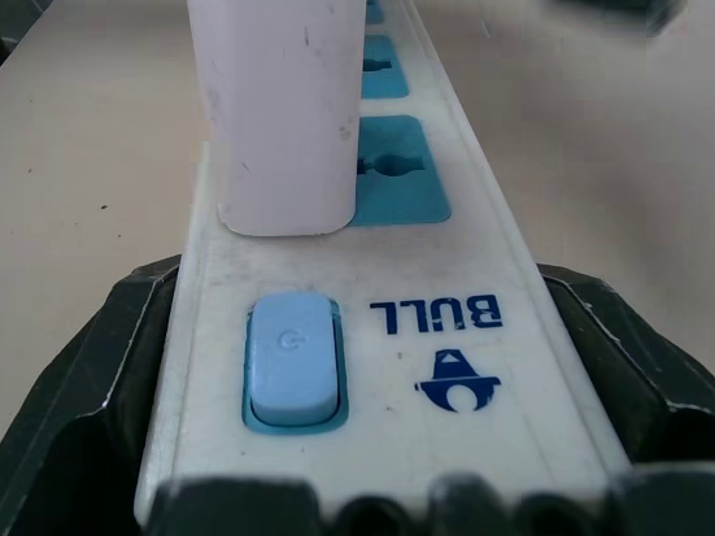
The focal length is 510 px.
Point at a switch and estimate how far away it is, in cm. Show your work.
Pixel: (291, 358)
Edges: (287, 292), (296, 425)
Size in the image = √((296 - 287)² + (425 - 292)²) = 133 px
True size ≈ 1.7 cm
Depth = focal length · true size / size in the image = 510 · 1.7 / 133 = 6.5 cm
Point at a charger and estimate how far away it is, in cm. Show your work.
Pixel: (277, 69)
Edges: (197, 74), (361, 74)
Size in the image = 361 - 197 = 164 px
True size ≈ 2.2 cm
Depth = focal length · true size / size in the image = 510 · 2.2 / 164 = 6.8 cm
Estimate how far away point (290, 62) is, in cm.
6.6
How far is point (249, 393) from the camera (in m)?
0.063
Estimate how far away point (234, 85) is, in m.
0.068
